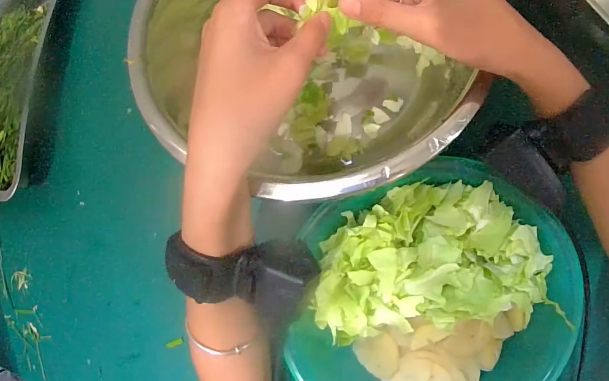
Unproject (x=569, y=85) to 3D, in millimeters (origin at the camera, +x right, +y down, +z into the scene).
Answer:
(153, -59, 174)

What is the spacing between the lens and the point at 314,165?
321 mm

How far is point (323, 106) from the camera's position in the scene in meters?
0.329

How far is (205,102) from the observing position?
186 millimetres

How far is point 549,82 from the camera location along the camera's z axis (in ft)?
0.574

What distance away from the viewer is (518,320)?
0.930 ft

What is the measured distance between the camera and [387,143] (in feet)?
1.037

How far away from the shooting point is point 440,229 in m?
0.263

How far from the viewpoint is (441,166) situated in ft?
0.860

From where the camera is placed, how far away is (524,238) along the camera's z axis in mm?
250
